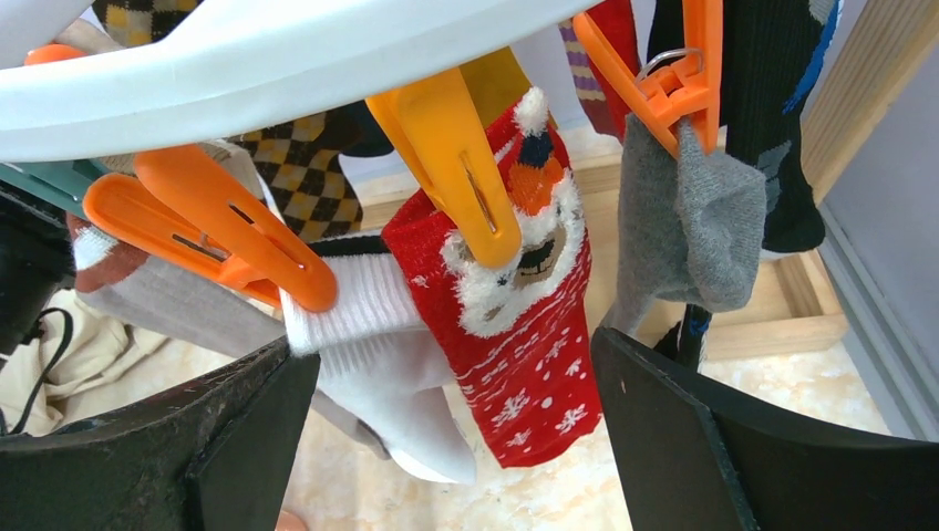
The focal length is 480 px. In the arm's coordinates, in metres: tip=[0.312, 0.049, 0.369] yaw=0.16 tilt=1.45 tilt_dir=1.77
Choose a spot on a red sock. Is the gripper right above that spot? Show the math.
Red sock: pixel (499, 314)
Where the gripper would land: (475, 362)
Error right in the image ≈ 0.011 m
Error up in the image ≈ 0.011 m
Image right, in the arm's axes = (cos(yaw), sin(yaw)) = (cos(0.16), sin(0.16)) = (0.987, 0.159)
Image up, in the arm's axes = (-sin(yaw), cos(yaw)) = (-0.159, 0.987)
Move = error right · image right + error up · image up = 0.011 · (0.987, 0.159) + 0.011 · (-0.159, 0.987) = (0.009, 0.013) m
Goal = tip + move = (0.312, 0.049) + (0.009, 0.013) = (0.321, 0.062) m
Length of the move = √(0.009² + 0.013²) = 0.016 m
Lined up (within 0.02 m)? 0.016 < 0.02, so yes
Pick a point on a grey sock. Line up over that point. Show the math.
Grey sock: pixel (692, 199)
Where the gripper would land: (475, 362)
Error right in the image ≈ 0.073 m
Error up in the image ≈ 0.024 m
Image right, in the arm's axes = (cos(yaw), sin(yaw)) = (cos(0.16), sin(0.16)) = (0.987, 0.159)
Image up, in the arm's axes = (-sin(yaw), cos(yaw)) = (-0.159, 0.987)
Move = error right · image right + error up · image up = 0.073 · (0.987, 0.159) + 0.024 · (-0.159, 0.987) = (0.068, 0.035) m
Goal = tip + move = (0.312, 0.049) + (0.068, 0.035) = (0.380, 0.084) m
Length of the move = √(0.068² + 0.035²) = 0.076 m
Lined up before the move (within 0.02 m)? 0.076 ≥ 0.02, so no
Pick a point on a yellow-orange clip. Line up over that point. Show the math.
Yellow-orange clip: pixel (425, 111)
Where the gripper would land: (475, 362)
Error right in the image ≈ 0.011 m (measured parallel to the ground, though from here the point appears left of the landing spot)
Error up in the image ≈ 0.020 m
Image right, in the arm's axes = (cos(yaw), sin(yaw)) = (cos(0.16), sin(0.16)) = (0.987, 0.159)
Image up, in the arm's axes = (-sin(yaw), cos(yaw)) = (-0.159, 0.987)
Move = error right · image right + error up · image up = 0.011 · (0.987, 0.159) + 0.020 · (-0.159, 0.987) = (0.008, 0.021) m
Goal = tip + move = (0.312, 0.049) + (0.008, 0.021) = (0.320, 0.070) m
Length of the move = √(0.008² + 0.021²) = 0.022 m
Lined up before the move (within 0.02 m)? 0.022 ≥ 0.02, so no
